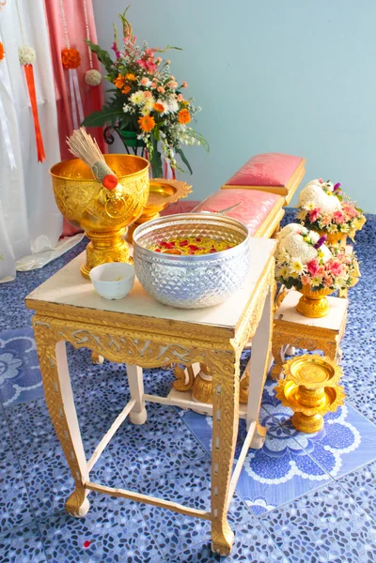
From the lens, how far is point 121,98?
2705mm

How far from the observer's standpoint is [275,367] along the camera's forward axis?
72.2 inches

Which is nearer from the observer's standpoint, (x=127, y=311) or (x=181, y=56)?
(x=127, y=311)

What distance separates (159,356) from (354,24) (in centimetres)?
232

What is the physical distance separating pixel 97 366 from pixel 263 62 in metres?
1.93

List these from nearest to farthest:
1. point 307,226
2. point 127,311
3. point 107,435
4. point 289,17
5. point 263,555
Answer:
1. point 127,311
2. point 263,555
3. point 107,435
4. point 307,226
5. point 289,17

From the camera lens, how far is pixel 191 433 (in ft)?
5.26

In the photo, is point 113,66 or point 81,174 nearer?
point 81,174

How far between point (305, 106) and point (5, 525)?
8.11 ft

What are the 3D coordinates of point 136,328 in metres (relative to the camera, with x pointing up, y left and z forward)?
(-0.09, 0.10, 0.97)

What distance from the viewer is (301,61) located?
2.68 meters

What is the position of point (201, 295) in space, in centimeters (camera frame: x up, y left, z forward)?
(-3, -3, 91)

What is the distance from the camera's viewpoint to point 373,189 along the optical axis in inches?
112

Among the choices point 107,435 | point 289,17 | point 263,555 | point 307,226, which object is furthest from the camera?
point 289,17

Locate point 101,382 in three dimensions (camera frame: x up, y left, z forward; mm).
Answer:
(-380, 323, 1843)

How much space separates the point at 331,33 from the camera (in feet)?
8.45

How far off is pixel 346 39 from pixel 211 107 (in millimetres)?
813

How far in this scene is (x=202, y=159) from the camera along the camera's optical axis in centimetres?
309

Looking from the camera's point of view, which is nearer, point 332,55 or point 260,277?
point 260,277

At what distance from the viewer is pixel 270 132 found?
289cm

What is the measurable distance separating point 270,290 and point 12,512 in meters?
0.92

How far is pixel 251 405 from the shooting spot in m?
1.49

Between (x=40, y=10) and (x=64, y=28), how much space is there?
0.25 meters
